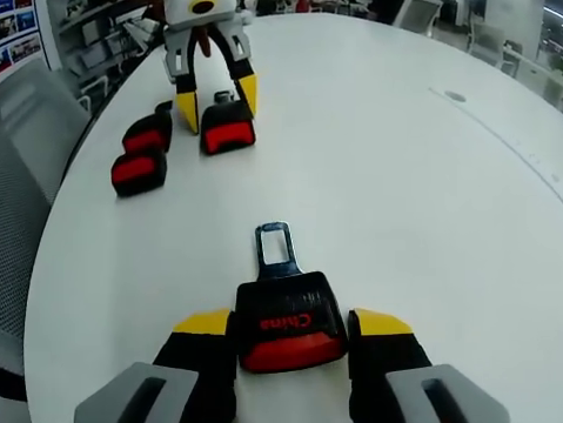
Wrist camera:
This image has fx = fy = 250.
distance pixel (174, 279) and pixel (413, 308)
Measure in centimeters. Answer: approx 14.8 centimeters
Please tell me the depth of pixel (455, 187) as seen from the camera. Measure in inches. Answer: Estimated at 7.0 inches.
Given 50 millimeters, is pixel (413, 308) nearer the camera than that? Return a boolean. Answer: false
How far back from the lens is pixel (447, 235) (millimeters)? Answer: 149 millimeters.
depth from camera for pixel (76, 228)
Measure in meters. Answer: About 0.184 meters.
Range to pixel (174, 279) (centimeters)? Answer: Depth: 14.7 centimeters.
